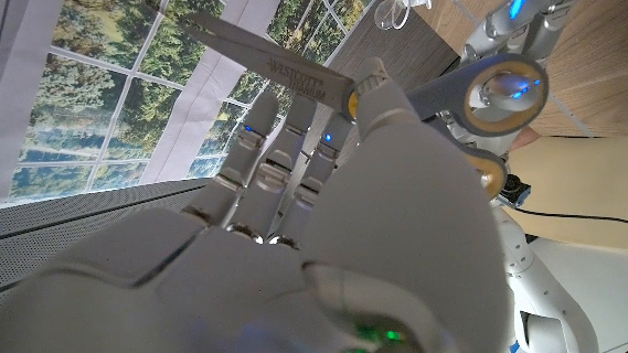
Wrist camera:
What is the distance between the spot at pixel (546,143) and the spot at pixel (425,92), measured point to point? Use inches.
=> It's about 74.6 inches.
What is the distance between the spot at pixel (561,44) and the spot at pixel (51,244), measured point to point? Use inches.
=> It's about 66.5 inches.
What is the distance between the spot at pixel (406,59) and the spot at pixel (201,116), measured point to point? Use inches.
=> It's about 67.7 inches.
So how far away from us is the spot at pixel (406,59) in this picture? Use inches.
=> 74.5 inches or so.
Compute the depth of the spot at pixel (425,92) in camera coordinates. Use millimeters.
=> 185 millimeters, roughly.
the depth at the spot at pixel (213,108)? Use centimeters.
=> 69.7 centimeters.
